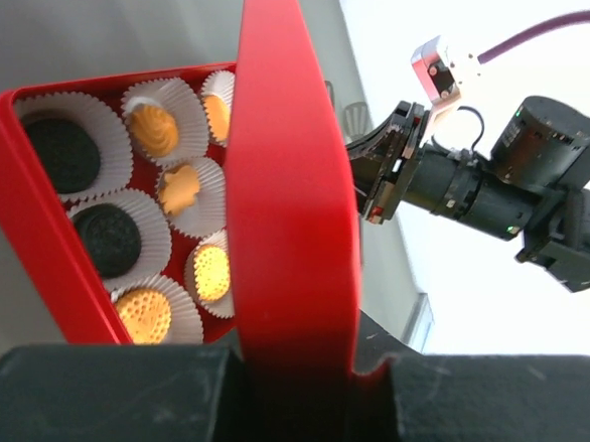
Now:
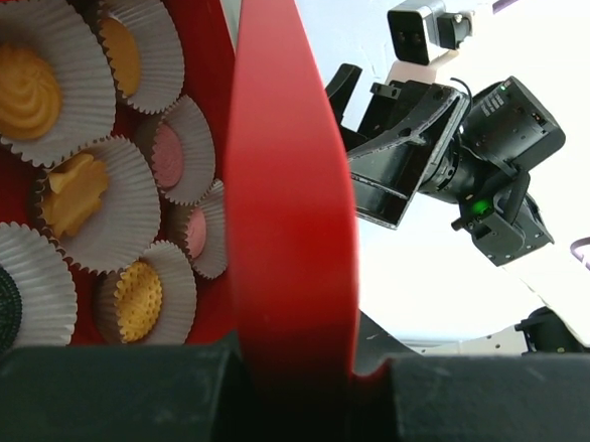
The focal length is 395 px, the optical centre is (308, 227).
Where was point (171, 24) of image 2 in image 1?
hidden
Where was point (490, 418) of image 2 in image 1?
on the gripper
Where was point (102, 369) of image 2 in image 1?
on the gripper
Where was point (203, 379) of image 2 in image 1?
on the gripper
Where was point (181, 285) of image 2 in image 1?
hidden
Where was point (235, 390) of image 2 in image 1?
on the gripper
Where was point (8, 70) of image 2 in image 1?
[152, 118]
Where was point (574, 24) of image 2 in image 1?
out of view
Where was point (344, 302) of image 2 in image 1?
on the gripper
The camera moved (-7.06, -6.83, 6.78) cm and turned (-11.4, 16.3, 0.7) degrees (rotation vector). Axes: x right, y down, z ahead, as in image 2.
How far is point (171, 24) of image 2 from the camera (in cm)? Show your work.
Same point in image 1: hidden, so can't triangulate
Depth by eye ≈ 25.7 cm
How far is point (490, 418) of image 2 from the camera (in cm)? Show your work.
Same point in image 1: it moves with the camera, so can't triangulate
Depth by eye ≈ 3.0 cm
